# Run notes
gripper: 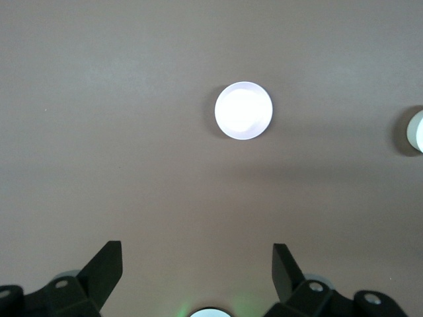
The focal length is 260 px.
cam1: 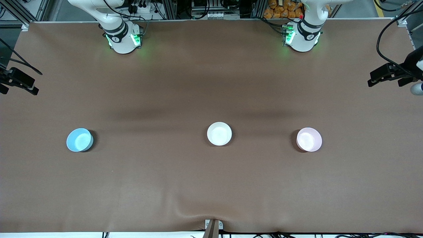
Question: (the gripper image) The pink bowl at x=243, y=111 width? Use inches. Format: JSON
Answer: {"answer_in": 4.9}

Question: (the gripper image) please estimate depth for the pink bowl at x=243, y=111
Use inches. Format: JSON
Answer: {"answer_in": 22.7}

